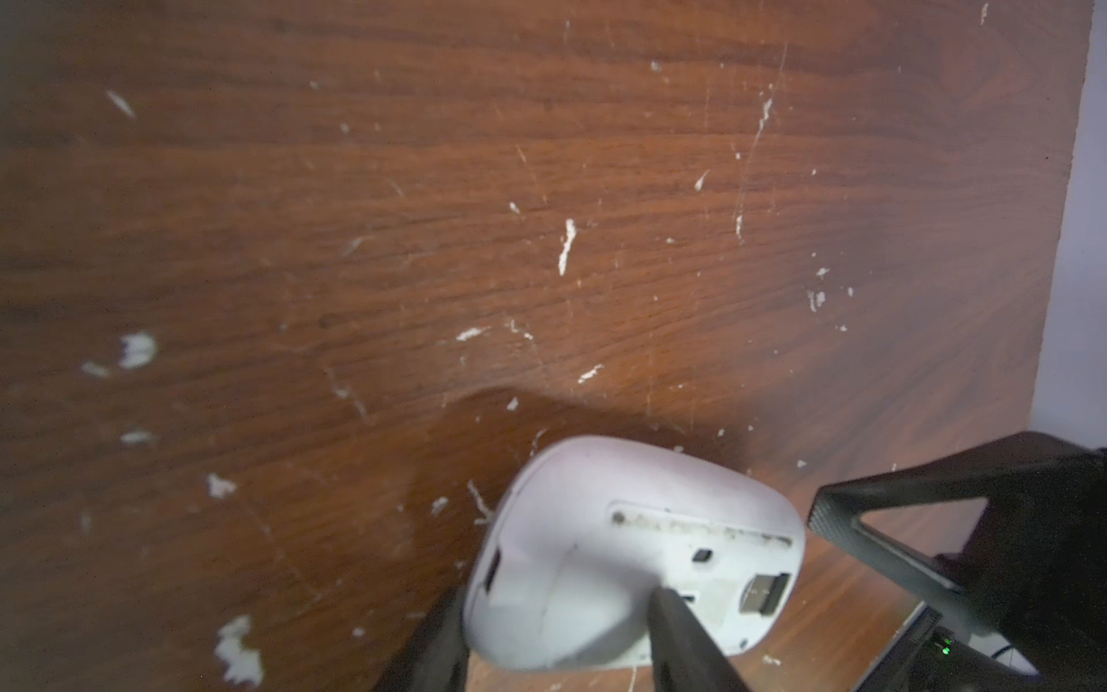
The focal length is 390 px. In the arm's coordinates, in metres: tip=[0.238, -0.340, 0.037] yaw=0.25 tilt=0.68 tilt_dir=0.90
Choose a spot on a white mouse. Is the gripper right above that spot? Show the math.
White mouse: pixel (620, 517)
Spot straight below the gripper: (554, 585)
Offset right in the image ≈ 0.011 m
Offset up in the image ≈ 0.019 m
Image right, in the arm's axes = (cos(yaw), sin(yaw)) = (cos(0.25), sin(0.25)) = (0.969, 0.247)
Image up, in the arm's axes = (-sin(yaw), cos(yaw)) = (-0.247, 0.969)
Move = offset right · image right + offset up · image up = 0.011 · (0.969, 0.247) + 0.019 · (-0.247, 0.969) = (0.006, 0.021) m
New position = tip + move = (0.238, -0.340) + (0.006, 0.021) = (0.244, -0.319) m
Distance to move = √(0.006² + 0.021²) = 0.022 m
Lined up (within 0.02 m)? 0.022 ≥ 0.02, so no
